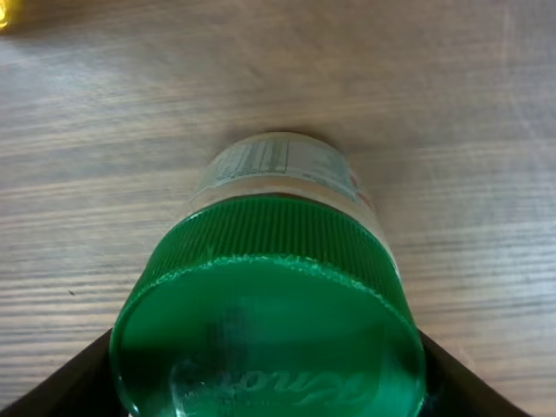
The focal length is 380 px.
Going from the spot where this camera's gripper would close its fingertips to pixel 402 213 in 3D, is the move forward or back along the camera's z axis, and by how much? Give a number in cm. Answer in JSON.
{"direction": "forward", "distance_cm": 5.6}

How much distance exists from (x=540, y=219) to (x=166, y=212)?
149mm

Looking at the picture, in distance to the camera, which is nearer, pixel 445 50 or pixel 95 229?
pixel 445 50

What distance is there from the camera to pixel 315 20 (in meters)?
0.12

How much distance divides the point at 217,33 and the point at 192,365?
10.4 centimetres

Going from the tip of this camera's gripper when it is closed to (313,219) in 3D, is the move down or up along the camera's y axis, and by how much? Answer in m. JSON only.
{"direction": "up", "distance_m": 0.032}

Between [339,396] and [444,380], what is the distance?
0.02 metres

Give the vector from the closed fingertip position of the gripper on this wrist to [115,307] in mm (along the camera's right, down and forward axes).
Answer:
(-77, 14, 86)

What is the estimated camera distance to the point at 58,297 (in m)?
0.18

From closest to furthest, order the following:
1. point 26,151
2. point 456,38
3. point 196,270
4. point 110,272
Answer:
point 196,270 < point 456,38 < point 26,151 < point 110,272

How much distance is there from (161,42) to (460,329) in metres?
0.17

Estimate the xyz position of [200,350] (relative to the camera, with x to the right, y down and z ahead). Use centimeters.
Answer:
(-1.5, 2.7, 7.1)

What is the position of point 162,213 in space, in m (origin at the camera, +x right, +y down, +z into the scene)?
(-0.049, 0.002, 0.157)

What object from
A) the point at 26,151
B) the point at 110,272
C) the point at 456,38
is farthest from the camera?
the point at 110,272

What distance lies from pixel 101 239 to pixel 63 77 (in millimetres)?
69

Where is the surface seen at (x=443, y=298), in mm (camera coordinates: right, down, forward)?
(73, 40, 167)

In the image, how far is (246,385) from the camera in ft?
0.24

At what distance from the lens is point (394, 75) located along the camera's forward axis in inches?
5.04

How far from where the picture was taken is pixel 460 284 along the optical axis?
16.4 centimetres

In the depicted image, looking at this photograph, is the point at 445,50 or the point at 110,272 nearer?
the point at 445,50

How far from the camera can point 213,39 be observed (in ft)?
0.41

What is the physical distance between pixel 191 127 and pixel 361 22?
0.226 ft

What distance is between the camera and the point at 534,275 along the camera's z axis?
0.16 m

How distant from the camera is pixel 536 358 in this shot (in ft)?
0.59

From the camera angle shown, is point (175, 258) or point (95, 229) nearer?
point (175, 258)

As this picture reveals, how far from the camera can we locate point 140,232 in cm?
16.1

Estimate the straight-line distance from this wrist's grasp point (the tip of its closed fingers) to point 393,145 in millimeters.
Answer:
85
